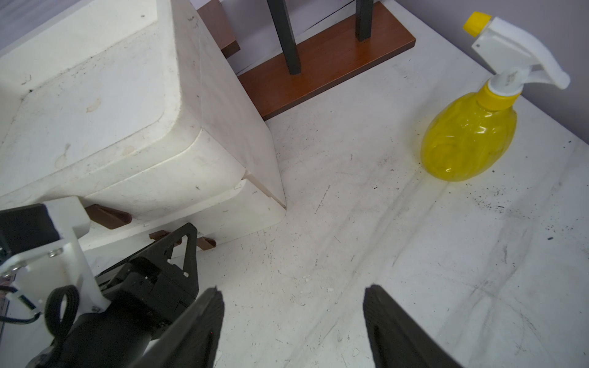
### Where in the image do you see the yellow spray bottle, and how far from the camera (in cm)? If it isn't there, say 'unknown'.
(468, 133), 24 centimeters

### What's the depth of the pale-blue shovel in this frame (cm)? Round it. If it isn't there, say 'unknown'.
unknown

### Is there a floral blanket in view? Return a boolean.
false

